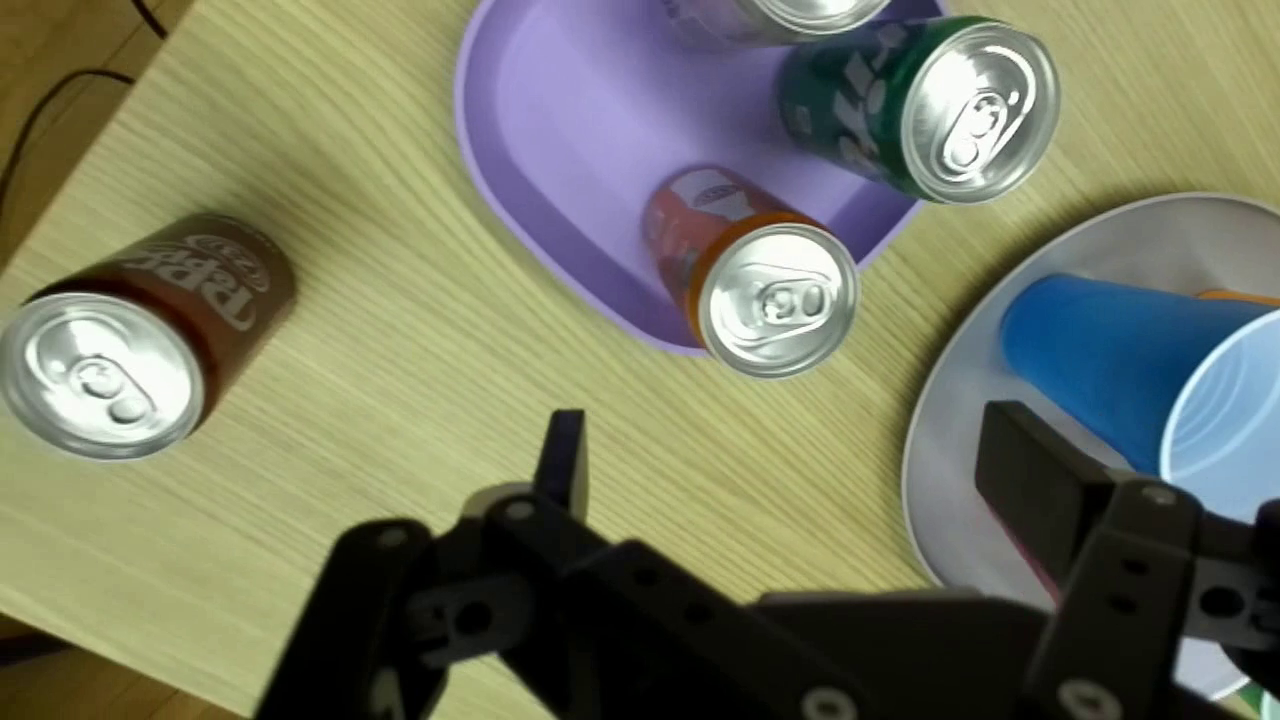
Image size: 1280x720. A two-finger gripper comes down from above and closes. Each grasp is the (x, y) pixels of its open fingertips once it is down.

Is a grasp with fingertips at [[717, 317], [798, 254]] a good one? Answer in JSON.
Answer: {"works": false, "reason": "too_narrow"}

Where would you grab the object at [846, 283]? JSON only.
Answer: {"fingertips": [[678, 353], [825, 195]]}

